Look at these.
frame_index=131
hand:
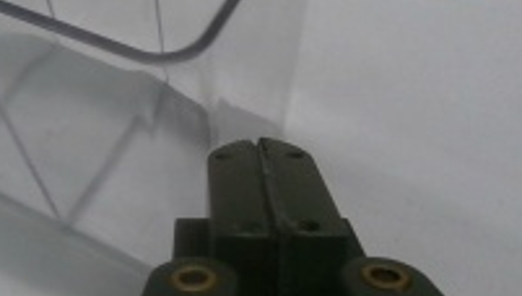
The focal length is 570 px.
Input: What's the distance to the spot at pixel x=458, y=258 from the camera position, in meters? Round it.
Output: approx. 0.15 m
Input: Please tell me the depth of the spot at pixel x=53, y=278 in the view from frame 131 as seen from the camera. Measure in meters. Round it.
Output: approx. 0.15 m
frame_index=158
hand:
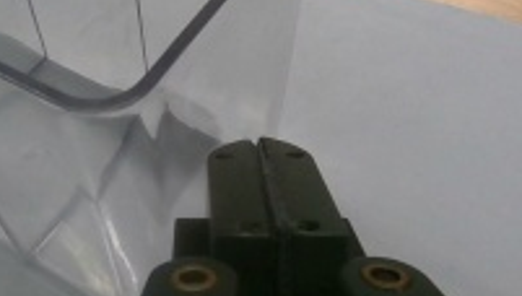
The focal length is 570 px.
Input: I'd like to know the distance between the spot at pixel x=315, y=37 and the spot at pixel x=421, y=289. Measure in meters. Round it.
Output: approx. 0.13 m
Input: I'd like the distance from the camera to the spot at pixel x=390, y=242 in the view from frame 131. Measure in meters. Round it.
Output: approx. 0.16 m
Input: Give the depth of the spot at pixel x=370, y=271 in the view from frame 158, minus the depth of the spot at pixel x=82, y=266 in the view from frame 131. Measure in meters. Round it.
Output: -0.07 m
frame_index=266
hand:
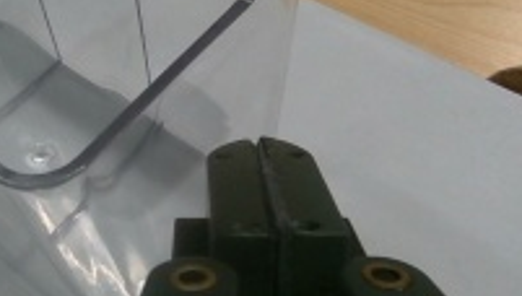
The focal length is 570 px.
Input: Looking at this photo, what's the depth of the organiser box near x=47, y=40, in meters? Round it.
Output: approx. 0.19 m
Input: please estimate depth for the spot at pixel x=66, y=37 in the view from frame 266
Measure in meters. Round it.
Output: approx. 0.19 m
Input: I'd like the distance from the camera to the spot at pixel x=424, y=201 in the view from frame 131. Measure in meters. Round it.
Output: approx. 0.16 m
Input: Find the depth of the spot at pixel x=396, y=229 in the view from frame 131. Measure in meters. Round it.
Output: approx. 0.16 m
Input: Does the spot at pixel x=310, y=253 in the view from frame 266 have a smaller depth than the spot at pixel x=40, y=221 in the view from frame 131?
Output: yes
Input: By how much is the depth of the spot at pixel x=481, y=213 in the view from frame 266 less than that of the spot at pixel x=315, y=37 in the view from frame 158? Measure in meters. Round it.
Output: 0.03 m
